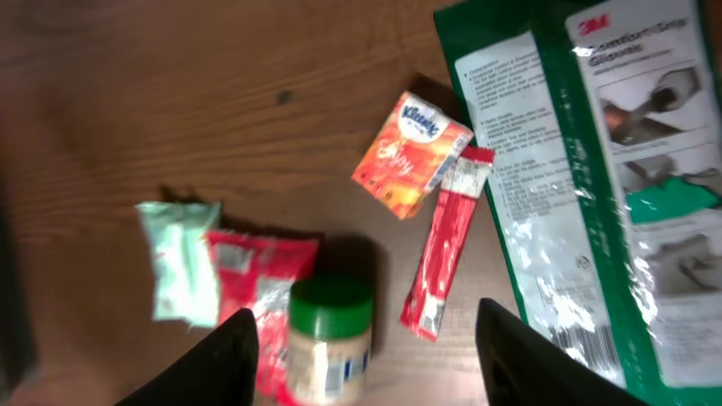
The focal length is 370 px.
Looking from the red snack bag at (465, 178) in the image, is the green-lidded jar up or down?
down
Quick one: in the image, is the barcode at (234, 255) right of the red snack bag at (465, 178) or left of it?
left
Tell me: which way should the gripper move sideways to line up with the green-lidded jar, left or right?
left
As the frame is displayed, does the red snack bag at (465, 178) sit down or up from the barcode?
up
